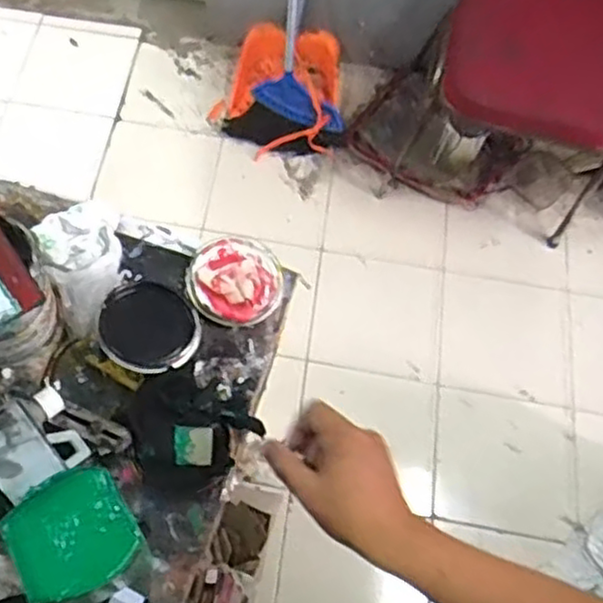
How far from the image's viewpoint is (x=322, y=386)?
1.662m

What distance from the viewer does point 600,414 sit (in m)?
1.751

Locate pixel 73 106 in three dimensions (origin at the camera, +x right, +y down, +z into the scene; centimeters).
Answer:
(-66.0, -56.2, 196.0)

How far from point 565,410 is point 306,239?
72.6 cm

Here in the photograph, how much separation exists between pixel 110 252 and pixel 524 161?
145.7 centimetres

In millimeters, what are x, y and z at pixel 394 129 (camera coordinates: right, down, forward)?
(238, -457, 1927)

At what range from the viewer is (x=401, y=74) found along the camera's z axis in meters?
2.049

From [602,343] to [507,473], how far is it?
371mm

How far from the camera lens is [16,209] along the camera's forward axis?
0.766 metres

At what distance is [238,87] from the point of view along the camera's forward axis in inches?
78.14

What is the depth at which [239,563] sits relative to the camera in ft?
2.667

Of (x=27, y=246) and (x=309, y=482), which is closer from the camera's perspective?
(x=309, y=482)

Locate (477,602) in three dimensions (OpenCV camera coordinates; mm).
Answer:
(115, 203, 490)

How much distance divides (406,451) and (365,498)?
47.59 inches

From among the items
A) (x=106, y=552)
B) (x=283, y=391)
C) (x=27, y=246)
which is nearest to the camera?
(x=106, y=552)

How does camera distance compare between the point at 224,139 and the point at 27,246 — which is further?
the point at 224,139

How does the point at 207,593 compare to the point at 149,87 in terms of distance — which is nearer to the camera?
the point at 207,593

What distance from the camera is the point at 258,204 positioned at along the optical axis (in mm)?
1868

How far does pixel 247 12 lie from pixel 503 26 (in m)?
0.701

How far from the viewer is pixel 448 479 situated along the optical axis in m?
1.688

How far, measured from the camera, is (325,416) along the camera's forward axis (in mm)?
583

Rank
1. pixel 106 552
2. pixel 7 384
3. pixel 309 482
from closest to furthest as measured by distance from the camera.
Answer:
1. pixel 106 552
2. pixel 309 482
3. pixel 7 384

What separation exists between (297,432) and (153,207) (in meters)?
1.324
